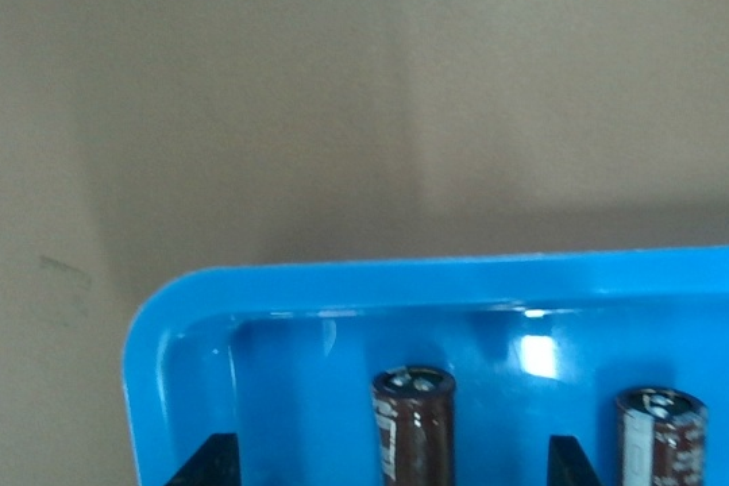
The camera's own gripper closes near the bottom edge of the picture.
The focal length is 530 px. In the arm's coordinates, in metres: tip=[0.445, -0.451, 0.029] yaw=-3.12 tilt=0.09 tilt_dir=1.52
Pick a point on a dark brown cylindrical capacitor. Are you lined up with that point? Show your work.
Dark brown cylindrical capacitor: at (412, 396)
Spot straight below the gripper: (395, 452)
Offset right in the image ≈ 0.005 m
Offset up in the image ≈ 0.019 m
Image right, in the arm's axes = (cos(yaw), sin(yaw)) = (cos(-3.12), sin(-3.12)) = (-1.000, -0.022)
Image up, in the arm's axes = (-sin(yaw), cos(yaw)) = (0.022, -1.000)
Move = offset right × image right + offset up × image up = 0.005 × (-1.000, -0.022) + 0.019 × (0.022, -1.000) = (-0.005, -0.019) m
New position = tip + move = (0.445, -0.451) + (-0.005, -0.019) = (0.440, -0.470) m
Length of the move = √((-0.005)² + (-0.019)²) = 0.01965 m
Lined up (within 0.02 m)? 0.01965 < 0.02, so yes
